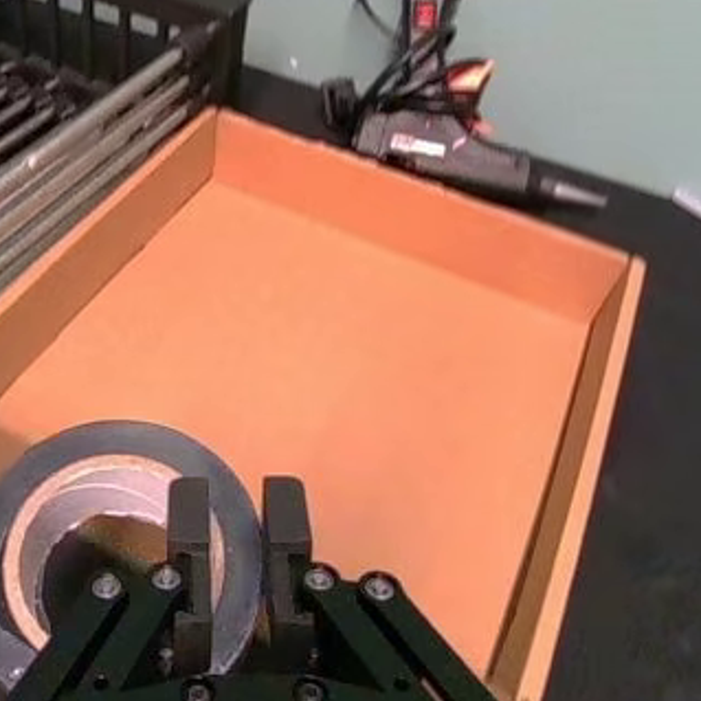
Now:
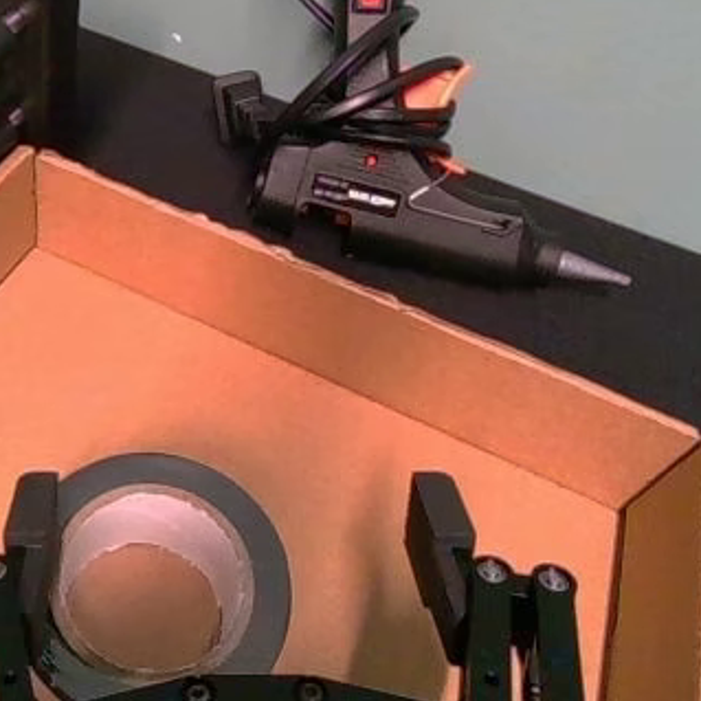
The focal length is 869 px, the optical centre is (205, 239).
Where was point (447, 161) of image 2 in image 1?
[478, 123]
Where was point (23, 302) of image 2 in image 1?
[206, 207]
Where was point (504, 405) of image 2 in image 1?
[511, 255]
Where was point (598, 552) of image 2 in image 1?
[575, 349]
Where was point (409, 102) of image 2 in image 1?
[452, 85]
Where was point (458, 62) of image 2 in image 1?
[483, 60]
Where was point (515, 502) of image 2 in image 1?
[520, 318]
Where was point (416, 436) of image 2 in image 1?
[462, 286]
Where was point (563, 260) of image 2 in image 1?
[558, 187]
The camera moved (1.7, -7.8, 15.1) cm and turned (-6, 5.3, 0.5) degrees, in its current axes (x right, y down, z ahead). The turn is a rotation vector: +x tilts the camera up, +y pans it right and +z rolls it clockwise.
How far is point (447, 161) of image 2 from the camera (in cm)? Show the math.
Match in image 1: (478, 123)
Lens distortion: small
Without the rotation = (478, 123) rotated by (6, -5.3, -0.5) degrees = (395, 31)
Parallax in y = 31 − 161 = -130 px
Pixels from centre = 31 − 239 = -208 px
Depth = (focal length × move down − pixels from centre × move ahead) ÷ parallax = (869 × (-7.8) − (-208) × 15.1) ÷ (-130) = (-6778.2 − (-3140.8)) ÷ (-130) = -3637.4 ÷ (-130) = 28.0 cm
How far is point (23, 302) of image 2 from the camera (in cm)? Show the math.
Match in image 1: (206, 207)
Lens distortion: small
Without the rotation = (206, 207) rotated by (6, -5.3, -0.5) degrees = (124, 115)
Parallax in y = 115 − 302 = -187 px
Pixels from centre = 115 − 239 = -124 px
Depth = (focal length × move down − pixels from centre × move ahead) ÷ parallax = (869 × (-7.8) − (-124) × 15.1) ÷ (-187) = (-6778.2 − (-1872.4)) ÷ (-187) = -4905.8 ÷ (-187) = 26.2 cm
